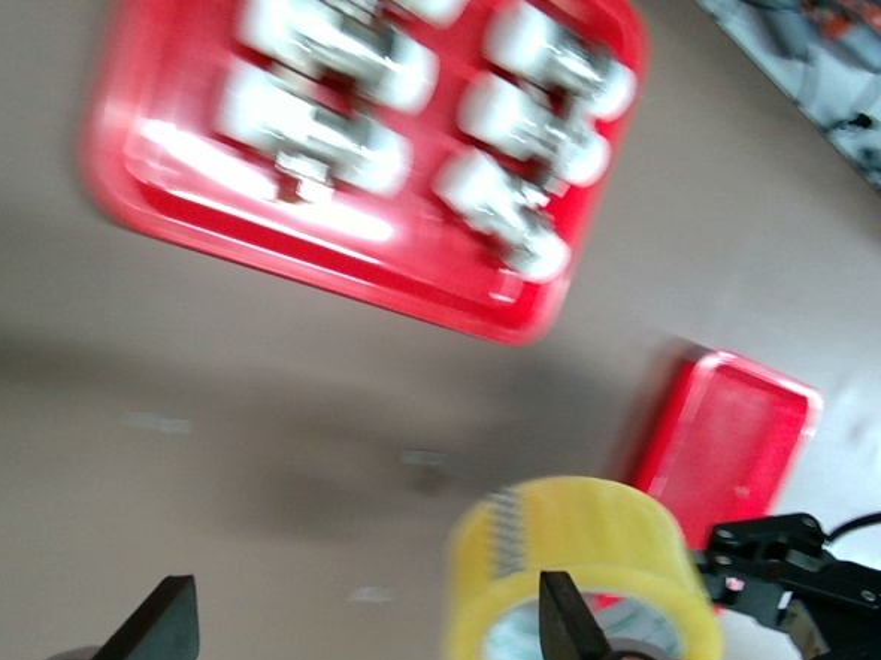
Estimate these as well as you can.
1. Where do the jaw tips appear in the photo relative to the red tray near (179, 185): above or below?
Below.
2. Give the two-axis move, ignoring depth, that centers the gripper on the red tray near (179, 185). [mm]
Left 124 mm; up 151 mm.
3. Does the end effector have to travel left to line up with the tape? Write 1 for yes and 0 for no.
0
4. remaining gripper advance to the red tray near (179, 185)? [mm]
188 mm.
